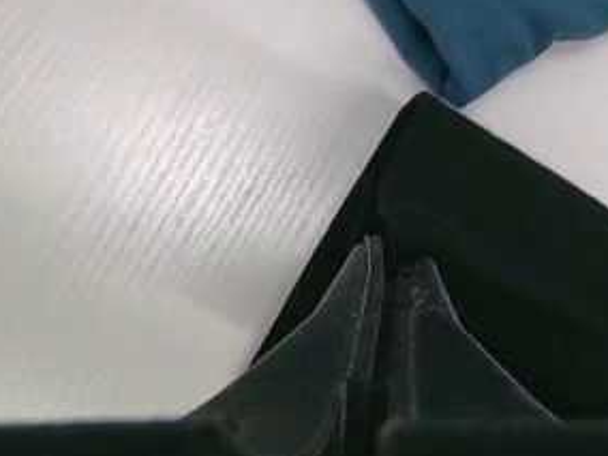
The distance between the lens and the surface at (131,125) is 8.9 inches.
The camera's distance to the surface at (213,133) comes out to 8.9 inches.
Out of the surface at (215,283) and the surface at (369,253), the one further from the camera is the surface at (215,283).
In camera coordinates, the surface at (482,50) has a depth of 8.4 inches.
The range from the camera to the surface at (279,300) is 8.9 inches.
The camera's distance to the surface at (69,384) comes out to 8.7 inches.
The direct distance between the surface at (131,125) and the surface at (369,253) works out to 4.3 inches.
